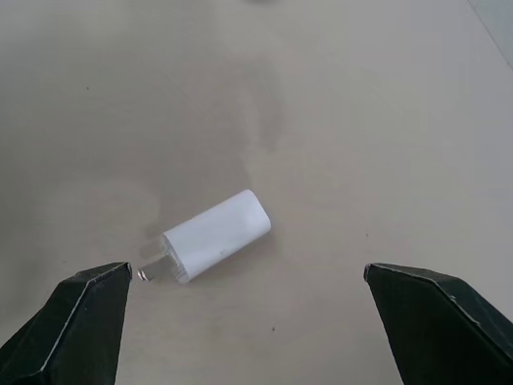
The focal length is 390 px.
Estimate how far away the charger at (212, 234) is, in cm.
18.4
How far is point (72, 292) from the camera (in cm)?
7.2
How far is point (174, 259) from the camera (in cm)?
16.8
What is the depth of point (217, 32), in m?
0.22
